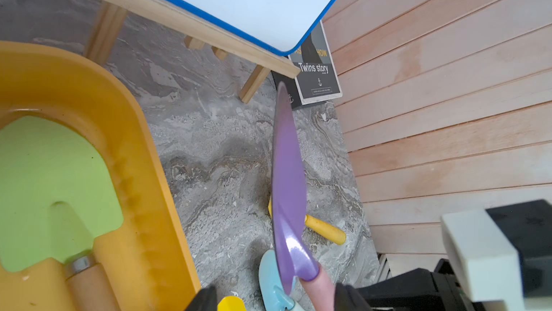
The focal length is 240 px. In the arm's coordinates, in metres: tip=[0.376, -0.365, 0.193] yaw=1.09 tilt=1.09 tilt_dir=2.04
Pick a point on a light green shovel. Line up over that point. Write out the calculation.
Light green shovel: at (43, 183)
Spot straight below the gripper: (124, 271)
Error right in the image ≈ -0.065 m
Error up in the image ≈ 0.059 m
Image right, in the arm's axes = (cos(yaw), sin(yaw)) = (cos(1.09), sin(1.09)) = (0.462, 0.887)
Image up, in the arm's axes = (-sin(yaw), cos(yaw)) = (-0.887, 0.462)
Move = error right × image right + error up × image up = -0.065 × (0.462, 0.887) + 0.059 × (-0.887, 0.462) = (-0.082, -0.030) m
Goal = tip + move = (0.376, -0.365) + (-0.082, -0.030) = (0.294, -0.395) m
Length of the move = √((-0.082)² + (-0.030)²) = 0.087 m
Already lined up (within 0.02 m)? 0.087 ≥ 0.02, so no
